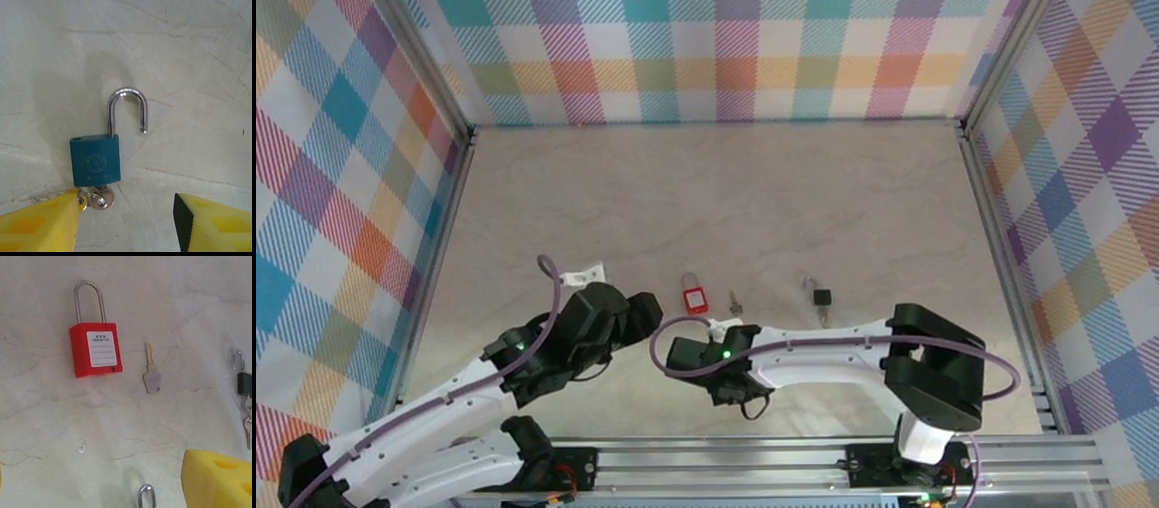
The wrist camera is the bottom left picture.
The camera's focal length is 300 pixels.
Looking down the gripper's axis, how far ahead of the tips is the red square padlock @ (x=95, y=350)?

6 inches

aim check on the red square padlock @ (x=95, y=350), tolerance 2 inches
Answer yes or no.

Yes

